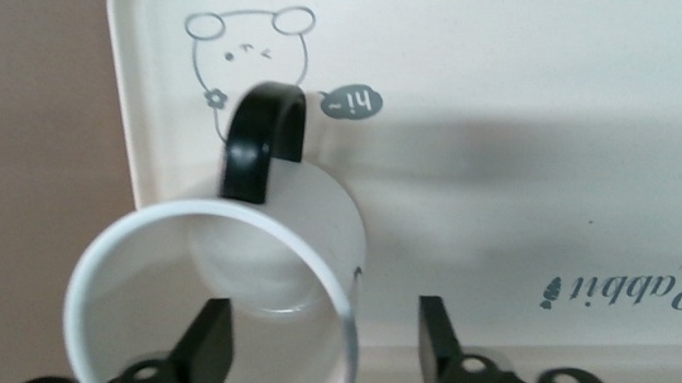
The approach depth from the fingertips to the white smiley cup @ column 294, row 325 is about 7 cm.
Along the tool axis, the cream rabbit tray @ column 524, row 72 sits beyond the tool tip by 6 cm.
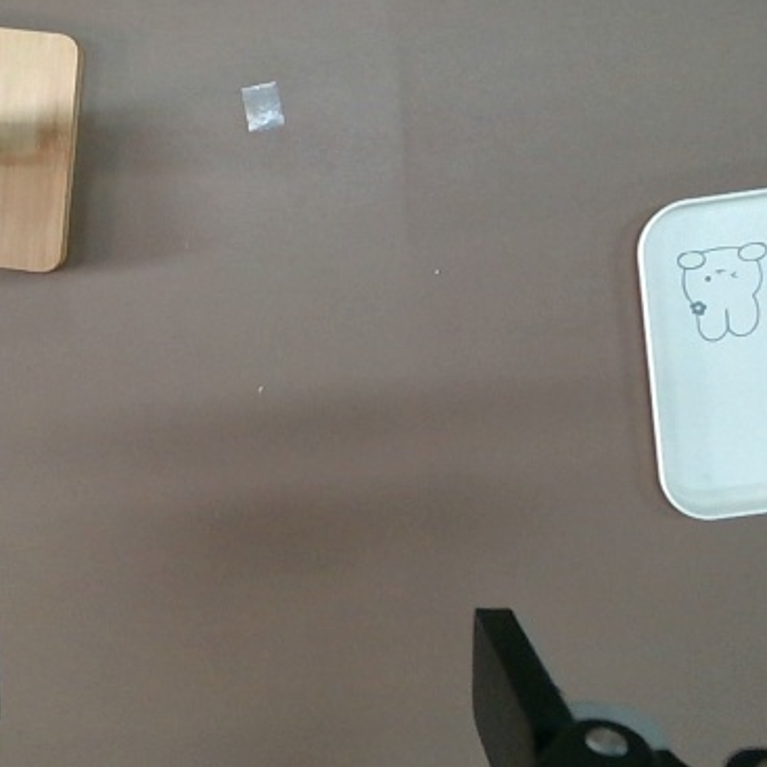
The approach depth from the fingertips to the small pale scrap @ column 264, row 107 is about 39 cm.
